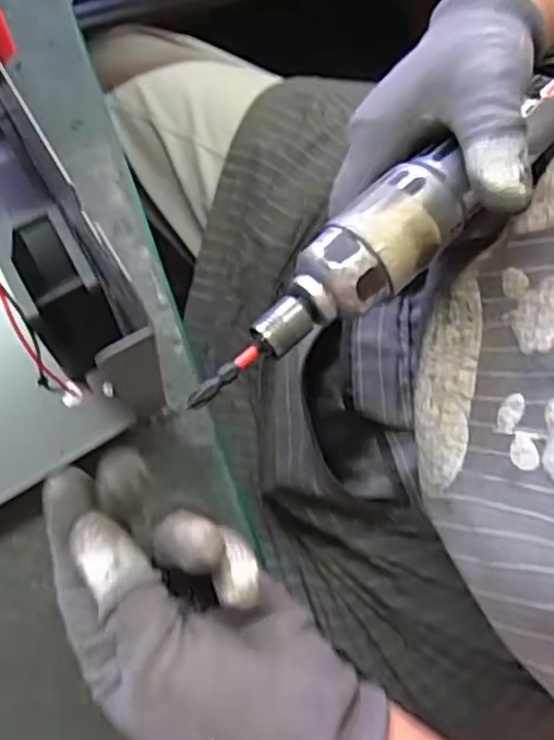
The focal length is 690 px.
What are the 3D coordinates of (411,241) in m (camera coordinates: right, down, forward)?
(0.054, -0.055, 0.285)

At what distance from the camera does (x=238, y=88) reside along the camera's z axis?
1.744ft

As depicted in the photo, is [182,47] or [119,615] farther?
[182,47]

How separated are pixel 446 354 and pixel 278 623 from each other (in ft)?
0.452

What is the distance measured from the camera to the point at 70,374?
0.857 feet

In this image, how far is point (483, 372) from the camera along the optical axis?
0.314 metres

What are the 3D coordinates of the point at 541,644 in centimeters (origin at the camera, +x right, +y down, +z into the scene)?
(8.8, 9.0, 26.1)

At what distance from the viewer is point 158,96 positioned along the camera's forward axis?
0.528 meters

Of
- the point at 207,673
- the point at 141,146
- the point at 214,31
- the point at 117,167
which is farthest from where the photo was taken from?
the point at 214,31

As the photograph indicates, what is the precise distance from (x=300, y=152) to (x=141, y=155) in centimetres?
13.6

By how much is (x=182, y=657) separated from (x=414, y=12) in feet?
2.897

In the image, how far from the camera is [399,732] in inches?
11.23

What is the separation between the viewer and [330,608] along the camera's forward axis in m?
0.448

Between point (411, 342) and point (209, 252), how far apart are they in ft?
0.658

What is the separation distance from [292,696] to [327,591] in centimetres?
19.2

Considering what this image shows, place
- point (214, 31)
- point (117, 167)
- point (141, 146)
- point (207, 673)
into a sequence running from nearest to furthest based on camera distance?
point (207, 673), point (117, 167), point (141, 146), point (214, 31)

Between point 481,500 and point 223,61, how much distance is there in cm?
42.9

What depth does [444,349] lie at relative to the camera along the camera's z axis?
0.331 meters

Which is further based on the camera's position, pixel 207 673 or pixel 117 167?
pixel 117 167

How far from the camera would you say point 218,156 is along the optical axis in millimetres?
520

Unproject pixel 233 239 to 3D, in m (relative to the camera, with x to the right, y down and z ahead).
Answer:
(-0.035, -0.103, 0.523)

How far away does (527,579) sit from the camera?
0.847ft

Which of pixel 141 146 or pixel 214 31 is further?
pixel 214 31
